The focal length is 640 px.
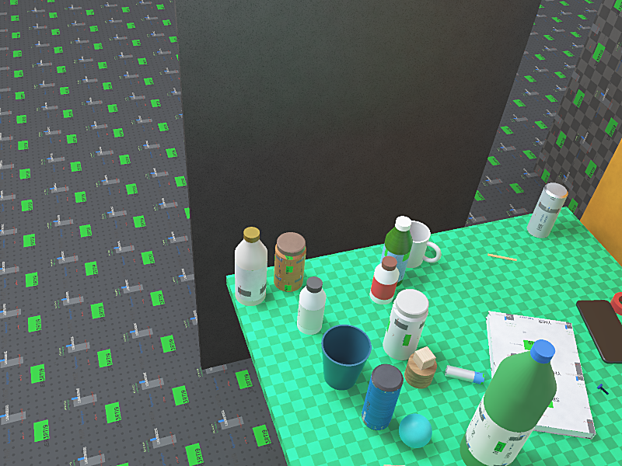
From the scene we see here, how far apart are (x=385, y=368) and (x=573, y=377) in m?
0.409

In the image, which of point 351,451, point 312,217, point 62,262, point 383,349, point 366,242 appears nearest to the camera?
point 351,451

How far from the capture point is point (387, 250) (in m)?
1.308

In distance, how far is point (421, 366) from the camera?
1.167 meters

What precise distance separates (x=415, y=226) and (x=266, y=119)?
44.6 cm

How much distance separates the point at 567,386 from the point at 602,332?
0.611 ft

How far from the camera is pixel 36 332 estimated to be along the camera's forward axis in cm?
223.0

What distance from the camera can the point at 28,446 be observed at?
1.937m

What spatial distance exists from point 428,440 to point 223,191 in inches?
33.40

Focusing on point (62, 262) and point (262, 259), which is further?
point (62, 262)

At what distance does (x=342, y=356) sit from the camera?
1210 mm

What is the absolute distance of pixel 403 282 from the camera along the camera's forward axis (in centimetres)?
138.4

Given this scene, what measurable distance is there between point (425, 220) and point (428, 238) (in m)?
0.665

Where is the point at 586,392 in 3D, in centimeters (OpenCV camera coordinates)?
(51.4, 29.8, 119.6)

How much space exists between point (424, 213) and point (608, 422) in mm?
938

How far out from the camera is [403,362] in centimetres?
123.5

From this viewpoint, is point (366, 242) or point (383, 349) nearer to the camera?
point (383, 349)

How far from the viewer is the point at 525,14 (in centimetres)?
159.2

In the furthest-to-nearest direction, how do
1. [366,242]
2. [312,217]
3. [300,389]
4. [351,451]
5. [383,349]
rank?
[366,242] > [312,217] > [383,349] > [300,389] > [351,451]

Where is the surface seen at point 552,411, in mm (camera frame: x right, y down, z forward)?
(437, 323, 1160)

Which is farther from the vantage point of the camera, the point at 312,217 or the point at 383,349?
the point at 312,217

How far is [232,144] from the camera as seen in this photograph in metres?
1.564

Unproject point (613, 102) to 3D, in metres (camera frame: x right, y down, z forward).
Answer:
(1.215, -0.527, 2.577)
